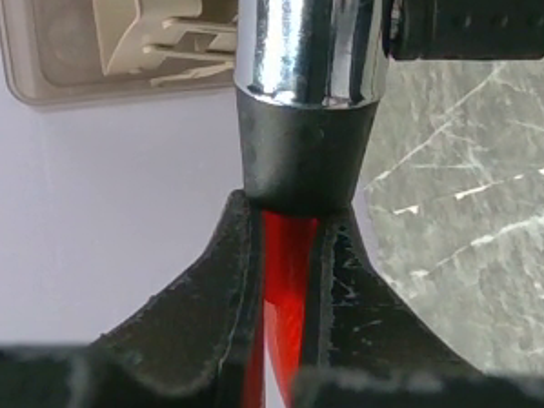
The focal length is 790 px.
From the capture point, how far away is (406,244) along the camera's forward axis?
2.414ft

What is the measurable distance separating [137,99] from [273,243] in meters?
0.594

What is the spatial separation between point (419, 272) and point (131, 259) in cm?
26.1

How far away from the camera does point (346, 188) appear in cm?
13.0

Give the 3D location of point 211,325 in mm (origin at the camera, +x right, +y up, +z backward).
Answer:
(-6, -13, -88)

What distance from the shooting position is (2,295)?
0.688 metres

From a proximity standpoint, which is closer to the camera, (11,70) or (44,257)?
(11,70)

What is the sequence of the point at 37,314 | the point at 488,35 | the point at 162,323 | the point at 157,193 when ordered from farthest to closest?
the point at 157,193, the point at 37,314, the point at 488,35, the point at 162,323

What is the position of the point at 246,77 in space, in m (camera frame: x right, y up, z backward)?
(-0.004, 0.020, -0.122)

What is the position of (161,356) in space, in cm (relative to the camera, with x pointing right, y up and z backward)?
(-1.0, -1.4, -7.8)

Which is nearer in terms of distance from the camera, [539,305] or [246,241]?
[246,241]

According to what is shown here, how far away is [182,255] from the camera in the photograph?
2.436 ft

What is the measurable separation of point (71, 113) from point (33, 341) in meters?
0.200

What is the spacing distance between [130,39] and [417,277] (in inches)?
13.38

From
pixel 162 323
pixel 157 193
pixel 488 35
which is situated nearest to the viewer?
pixel 162 323

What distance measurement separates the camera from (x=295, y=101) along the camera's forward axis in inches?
4.69

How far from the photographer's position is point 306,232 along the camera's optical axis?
12.4cm

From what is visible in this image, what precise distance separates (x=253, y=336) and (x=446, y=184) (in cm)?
59.0

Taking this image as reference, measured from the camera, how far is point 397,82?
705 millimetres

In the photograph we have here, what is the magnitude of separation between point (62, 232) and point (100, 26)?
184mm

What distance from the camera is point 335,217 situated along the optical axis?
0.127 m

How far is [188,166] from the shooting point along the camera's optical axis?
75.5 centimetres

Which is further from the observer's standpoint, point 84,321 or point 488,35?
point 84,321
